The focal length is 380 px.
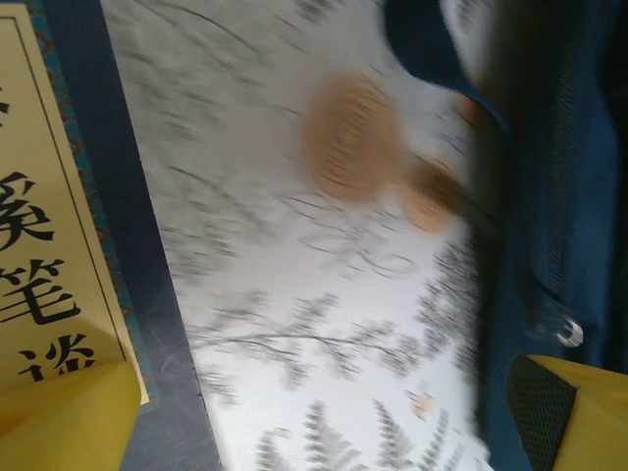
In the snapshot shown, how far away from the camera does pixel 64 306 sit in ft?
0.302

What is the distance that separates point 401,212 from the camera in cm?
13.9

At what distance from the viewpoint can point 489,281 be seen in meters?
0.171

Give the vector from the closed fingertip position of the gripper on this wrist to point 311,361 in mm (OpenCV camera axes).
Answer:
(-4, 9, 37)

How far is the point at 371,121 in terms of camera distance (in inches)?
4.93

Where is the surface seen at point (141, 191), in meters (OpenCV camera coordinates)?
(-0.044, -0.011, 0.096)

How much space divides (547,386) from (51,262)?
11.4 centimetres

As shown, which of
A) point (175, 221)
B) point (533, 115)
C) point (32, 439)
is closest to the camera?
point (32, 439)

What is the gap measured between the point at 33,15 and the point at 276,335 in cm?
10.0

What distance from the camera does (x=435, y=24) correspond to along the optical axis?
0.109m

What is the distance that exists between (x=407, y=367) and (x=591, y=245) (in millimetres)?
80

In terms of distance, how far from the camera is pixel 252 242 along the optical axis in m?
0.113

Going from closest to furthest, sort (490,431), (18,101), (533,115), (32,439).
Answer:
1. (32,439)
2. (18,101)
3. (533,115)
4. (490,431)

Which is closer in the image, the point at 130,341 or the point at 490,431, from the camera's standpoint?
the point at 130,341

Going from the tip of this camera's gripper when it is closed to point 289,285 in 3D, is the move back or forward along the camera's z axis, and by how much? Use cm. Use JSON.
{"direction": "forward", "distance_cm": 2.8}

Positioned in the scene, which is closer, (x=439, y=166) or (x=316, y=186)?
(x=316, y=186)

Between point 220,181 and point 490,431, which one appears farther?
point 490,431

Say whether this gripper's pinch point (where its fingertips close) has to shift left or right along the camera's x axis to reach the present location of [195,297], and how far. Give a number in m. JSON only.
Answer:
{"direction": "left", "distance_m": 0.036}

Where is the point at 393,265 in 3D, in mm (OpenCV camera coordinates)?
(28, 11, 142)

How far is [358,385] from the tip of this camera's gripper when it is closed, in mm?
57

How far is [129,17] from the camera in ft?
0.287

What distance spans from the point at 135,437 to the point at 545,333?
136mm

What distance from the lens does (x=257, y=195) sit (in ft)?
0.363

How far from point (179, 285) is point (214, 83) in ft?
0.179

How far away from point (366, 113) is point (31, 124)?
0.090 m

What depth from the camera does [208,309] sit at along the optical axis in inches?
4.32

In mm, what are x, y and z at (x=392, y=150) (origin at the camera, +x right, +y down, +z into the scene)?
(26, -30, 132)
